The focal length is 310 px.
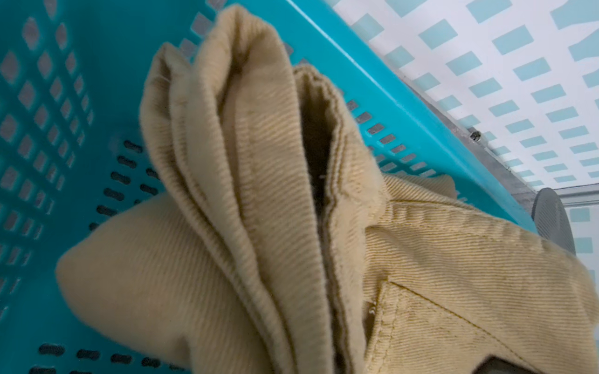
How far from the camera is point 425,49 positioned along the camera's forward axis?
0.385 metres

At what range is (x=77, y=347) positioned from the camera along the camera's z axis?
14.1 cm

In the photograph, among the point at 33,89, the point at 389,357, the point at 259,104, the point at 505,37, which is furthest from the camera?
the point at 505,37

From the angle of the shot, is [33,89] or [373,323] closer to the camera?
[33,89]

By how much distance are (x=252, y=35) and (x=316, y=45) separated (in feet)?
0.179

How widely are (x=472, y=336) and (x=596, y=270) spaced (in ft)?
2.203

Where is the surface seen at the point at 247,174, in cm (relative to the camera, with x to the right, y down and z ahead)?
(-1.2, -0.2, 7.3)

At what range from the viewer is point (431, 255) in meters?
0.161

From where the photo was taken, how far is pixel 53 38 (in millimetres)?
101

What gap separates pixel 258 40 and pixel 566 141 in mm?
617

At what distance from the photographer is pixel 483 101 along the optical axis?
46.0cm

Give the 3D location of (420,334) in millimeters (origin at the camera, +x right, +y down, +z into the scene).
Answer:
(61, 70, 158)

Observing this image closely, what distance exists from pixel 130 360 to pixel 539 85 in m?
0.514

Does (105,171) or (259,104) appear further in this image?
(105,171)

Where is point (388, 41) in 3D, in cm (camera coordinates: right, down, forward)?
(10.0, -15.6, 37.9)

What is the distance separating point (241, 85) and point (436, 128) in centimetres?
13.5

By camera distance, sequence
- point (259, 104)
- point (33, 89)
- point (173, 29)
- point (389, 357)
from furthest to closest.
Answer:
1. point (389, 357)
2. point (173, 29)
3. point (33, 89)
4. point (259, 104)

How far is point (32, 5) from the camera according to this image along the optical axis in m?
0.087

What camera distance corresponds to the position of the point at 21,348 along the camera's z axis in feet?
0.425

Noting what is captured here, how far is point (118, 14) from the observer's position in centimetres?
11.9

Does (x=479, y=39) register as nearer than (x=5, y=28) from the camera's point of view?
No

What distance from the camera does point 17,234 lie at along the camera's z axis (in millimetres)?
116

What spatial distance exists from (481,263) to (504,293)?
0.054ft
